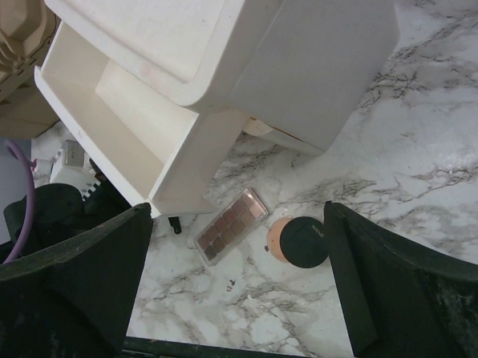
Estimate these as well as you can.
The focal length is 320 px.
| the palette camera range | 46 centimetres |
